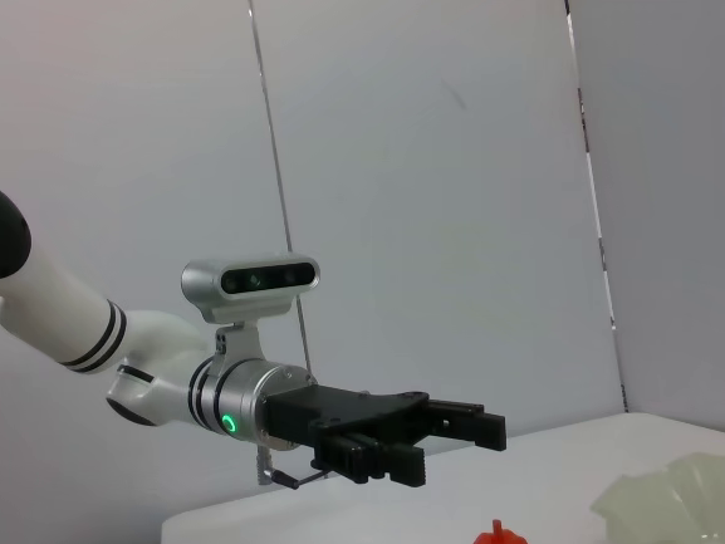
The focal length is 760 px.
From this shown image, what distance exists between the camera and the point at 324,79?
0.894 meters

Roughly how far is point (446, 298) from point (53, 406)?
462 mm

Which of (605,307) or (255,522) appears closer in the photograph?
(255,522)

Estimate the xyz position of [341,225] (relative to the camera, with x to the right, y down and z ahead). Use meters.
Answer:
(-0.025, -0.055, 0.901)

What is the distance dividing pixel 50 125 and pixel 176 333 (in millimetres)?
371

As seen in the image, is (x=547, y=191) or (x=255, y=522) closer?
(x=255, y=522)

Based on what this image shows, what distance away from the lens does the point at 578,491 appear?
0.720 m

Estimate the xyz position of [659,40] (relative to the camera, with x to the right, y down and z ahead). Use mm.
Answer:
(325, -254, 843)

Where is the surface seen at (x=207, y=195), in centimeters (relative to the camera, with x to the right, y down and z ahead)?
(-17.4, -8.6, 86.0)

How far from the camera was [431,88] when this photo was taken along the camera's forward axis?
92.9 cm

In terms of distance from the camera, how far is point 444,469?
862mm

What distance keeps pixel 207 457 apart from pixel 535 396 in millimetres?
414

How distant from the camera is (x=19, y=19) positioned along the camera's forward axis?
0.811 metres

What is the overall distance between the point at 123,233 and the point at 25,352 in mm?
159

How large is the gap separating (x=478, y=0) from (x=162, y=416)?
657mm

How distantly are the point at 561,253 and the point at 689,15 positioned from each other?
314 mm

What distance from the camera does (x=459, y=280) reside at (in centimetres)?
94.2

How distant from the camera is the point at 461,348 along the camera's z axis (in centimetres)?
94.3

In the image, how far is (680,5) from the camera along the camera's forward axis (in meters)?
0.806

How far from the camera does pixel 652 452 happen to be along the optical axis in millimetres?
808
